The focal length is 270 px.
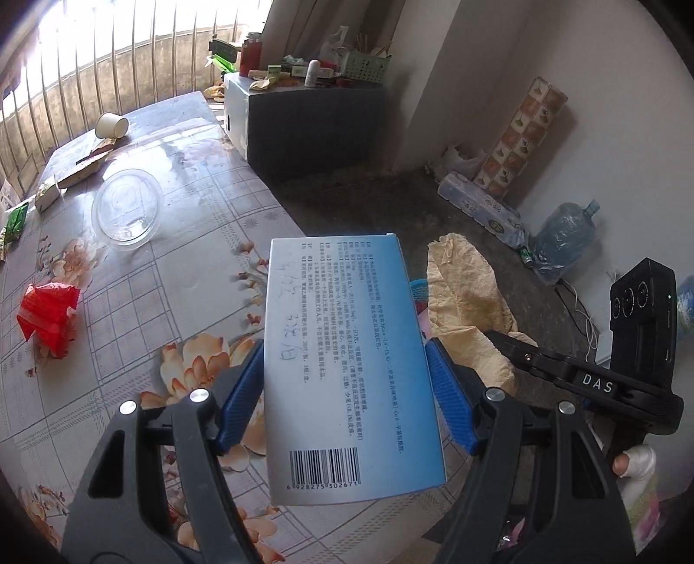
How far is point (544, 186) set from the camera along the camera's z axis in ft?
3.586

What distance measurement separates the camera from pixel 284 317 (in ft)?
0.369

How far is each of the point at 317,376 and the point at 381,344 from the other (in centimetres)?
3.0

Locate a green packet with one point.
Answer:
(13, 221)

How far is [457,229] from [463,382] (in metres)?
1.143

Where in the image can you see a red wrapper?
(47, 312)

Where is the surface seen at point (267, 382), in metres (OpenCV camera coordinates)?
(-0.033, 0.042, 0.098)

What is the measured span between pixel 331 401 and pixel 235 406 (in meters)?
0.037

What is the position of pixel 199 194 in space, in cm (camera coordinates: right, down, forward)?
(-18.0, -9.9, 27.5)

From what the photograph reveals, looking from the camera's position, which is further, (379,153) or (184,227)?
(379,153)

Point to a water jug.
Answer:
[564,234]

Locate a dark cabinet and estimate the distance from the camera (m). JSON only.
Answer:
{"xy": [312, 126], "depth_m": 0.878}

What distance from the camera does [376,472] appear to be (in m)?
0.080

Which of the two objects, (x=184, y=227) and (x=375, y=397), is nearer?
(x=375, y=397)

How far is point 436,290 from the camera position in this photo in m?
0.171

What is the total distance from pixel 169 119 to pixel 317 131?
0.589 m

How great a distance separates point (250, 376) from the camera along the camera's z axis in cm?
9.1

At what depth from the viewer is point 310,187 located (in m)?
1.039

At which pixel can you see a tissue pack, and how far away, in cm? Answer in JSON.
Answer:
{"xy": [477, 204], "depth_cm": 113.0}

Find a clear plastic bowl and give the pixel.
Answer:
(128, 210)

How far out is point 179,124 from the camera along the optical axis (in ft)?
1.297

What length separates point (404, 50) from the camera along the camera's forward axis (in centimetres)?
82.2

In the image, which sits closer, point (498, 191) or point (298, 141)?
point (298, 141)
